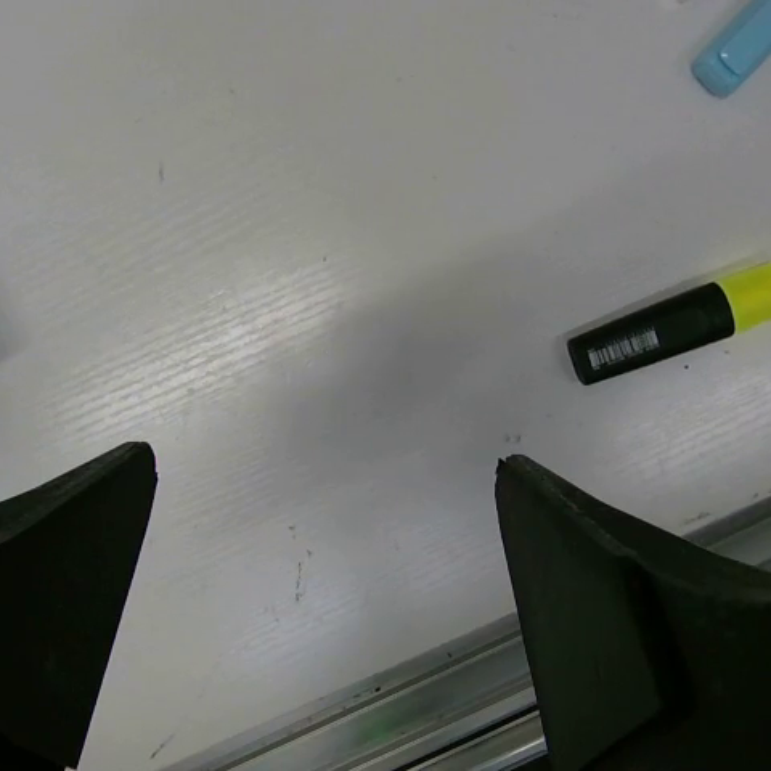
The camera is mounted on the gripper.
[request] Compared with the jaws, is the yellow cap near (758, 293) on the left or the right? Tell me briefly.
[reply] Confirmed: right.
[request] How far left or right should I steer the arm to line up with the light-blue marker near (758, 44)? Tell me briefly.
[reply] 18.8 centimeters to the right, approximately.
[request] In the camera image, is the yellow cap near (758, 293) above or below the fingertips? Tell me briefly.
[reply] In the camera image, the yellow cap near (758, 293) is above the fingertips.
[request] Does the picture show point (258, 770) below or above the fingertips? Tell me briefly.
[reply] In the picture, point (258, 770) is below the fingertips.
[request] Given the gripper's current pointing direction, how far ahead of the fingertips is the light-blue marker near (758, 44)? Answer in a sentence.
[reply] I'd say 21.6 centimeters.
